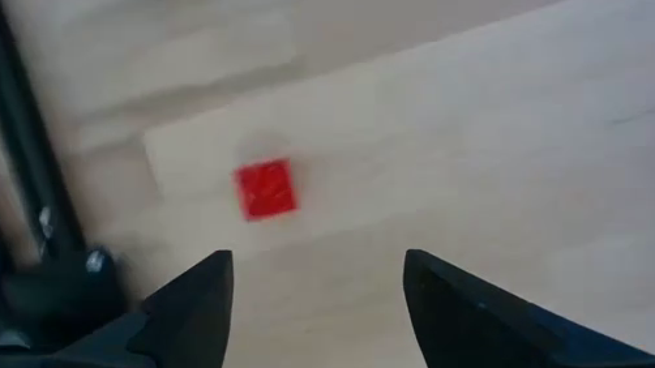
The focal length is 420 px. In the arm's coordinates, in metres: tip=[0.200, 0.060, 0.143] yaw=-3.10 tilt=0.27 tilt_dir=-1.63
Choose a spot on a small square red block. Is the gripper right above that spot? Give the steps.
Small square red block: at (262, 179)
Where the gripper would land: (285, 211)
Offset right in the picture ≈ -0.013 m
Offset up in the picture ≈ 0.019 m
Picture right, in the arm's axes = (cos(yaw), sin(yaw)) = (cos(-3.10), sin(-3.10)) = (-0.999, -0.042)
Picture up, in the arm's axes = (-sin(yaw), cos(yaw)) = (0.042, -0.999)
Move = offset right × picture right + offset up × picture up = -0.013 × (-0.999, -0.042) + 0.019 × (0.042, -0.999) = (0.014, -0.018) m
Goal = tip + move = (0.200, 0.060) + (0.014, -0.018) = (0.214, 0.042) m
Distance to move = √(0.014² + (-0.018)²) = 0.023 m
Lined up (within 0.02 m)? 0.023 ≥ 0.02, so no
